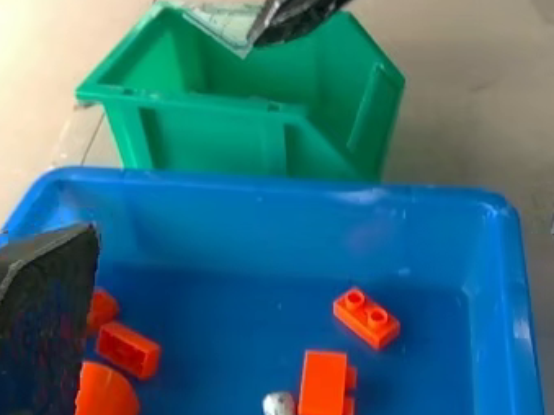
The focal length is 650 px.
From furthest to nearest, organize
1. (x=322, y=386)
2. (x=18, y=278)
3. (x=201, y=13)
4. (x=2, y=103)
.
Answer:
1. (x=2, y=103)
2. (x=201, y=13)
3. (x=322, y=386)
4. (x=18, y=278)

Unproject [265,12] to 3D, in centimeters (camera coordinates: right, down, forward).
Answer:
(-0.6, -10.1, 33.5)

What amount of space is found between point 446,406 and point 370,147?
14.9 centimetres

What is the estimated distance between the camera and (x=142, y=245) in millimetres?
338

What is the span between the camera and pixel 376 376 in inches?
11.22

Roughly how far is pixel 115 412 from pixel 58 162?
218 mm

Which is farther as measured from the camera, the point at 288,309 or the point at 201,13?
the point at 201,13

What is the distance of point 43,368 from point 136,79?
338 millimetres

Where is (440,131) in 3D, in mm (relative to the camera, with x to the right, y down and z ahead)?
(106, -49, 421)

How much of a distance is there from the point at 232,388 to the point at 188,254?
79 millimetres

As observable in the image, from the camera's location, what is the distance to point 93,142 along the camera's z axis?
17.38 inches

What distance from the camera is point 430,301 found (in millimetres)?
312

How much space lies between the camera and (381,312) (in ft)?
0.970

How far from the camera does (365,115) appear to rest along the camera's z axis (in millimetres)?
363

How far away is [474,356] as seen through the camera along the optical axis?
28.6 cm

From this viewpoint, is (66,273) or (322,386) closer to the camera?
(66,273)

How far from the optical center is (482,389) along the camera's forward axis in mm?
264

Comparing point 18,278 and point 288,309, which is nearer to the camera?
point 18,278

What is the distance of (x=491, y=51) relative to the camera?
0.488m

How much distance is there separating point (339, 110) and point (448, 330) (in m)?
0.177

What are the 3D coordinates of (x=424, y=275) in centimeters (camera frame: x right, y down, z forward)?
(7.1, 3.3, 31.2)

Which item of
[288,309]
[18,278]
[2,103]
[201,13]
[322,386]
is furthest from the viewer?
[2,103]
